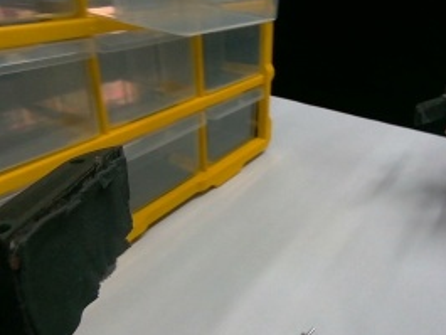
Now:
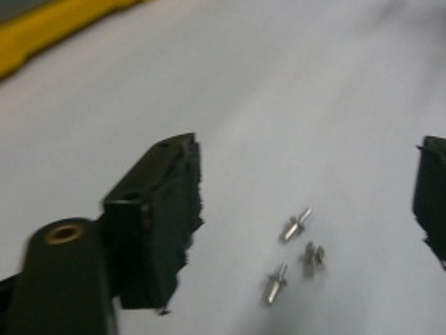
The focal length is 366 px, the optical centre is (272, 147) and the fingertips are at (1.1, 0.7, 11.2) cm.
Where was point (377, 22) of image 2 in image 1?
[373, 195]
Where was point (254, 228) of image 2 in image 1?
out of view
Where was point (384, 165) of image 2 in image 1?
[368, 302]
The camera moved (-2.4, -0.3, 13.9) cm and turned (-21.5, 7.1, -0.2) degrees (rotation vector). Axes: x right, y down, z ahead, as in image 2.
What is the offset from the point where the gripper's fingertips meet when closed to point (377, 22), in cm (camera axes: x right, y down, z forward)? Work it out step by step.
Same point in image 1: (373, 195)
Lens distortion: small
Corrected for the turn = (373, 195) rotated by (21.5, -7.1, 0.2) degrees = (327, 56)
Disparity in x = 327 - 377 = -50 px
Pixels from centre = 327 - 272 = 55 px
Depth = (focal length × move right - pixels from centre × move ahead) / disparity = (366 × (-2.4) - 55 × 13.9) / (-50) = (-878.4 - 764.5) / (-50) = -1642.9 / (-50) = 32.9 cm
Right of the camera = (x - centre x) × depth / focal length = (377 - 272) × 32.9 / 366 = 9.4 cm
Down from the camera = (y - centre y) × depth / focal length = (22 - 147) × 32.9 / 366 = -11.2 cm
Offset = (right, down, depth) - fingertips = (9.4, -11.2, 32.9) - (1.1, 0.7, 11.2) = (8.3, -11.9, 21.7) cm
If I closed now, would that point be between the fingertips? no
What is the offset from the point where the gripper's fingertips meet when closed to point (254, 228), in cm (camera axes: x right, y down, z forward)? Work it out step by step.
Same point in image 1: out of view, so can't triangulate
Depth ≈ 17.3 cm
Right of the camera = (x - centre x) × depth / focal length = (254 - 272) × 17.3 / 366 = -0.9 cm
Down from the camera = (y - centre y) × depth / focal length = (228 - 147) × 17.3 / 366 = 3.8 cm
Offset = (right, down, depth) - fingertips = (-0.9, 3.8, 17.3) - (1.1, 0.7, 11.2) = (-2.0, 3.1, 6.1) cm
If I closed now, would that point be between the fingertips? no
